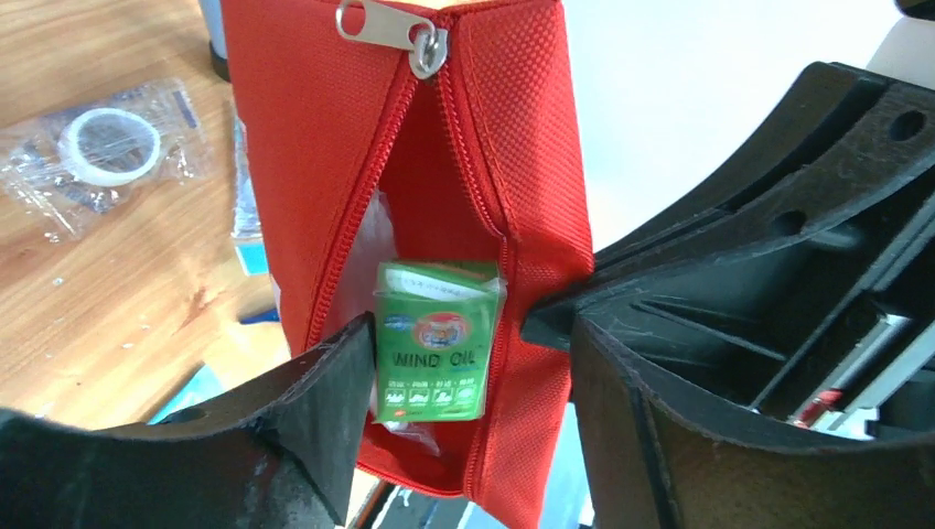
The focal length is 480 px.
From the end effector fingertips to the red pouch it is 7 cm.
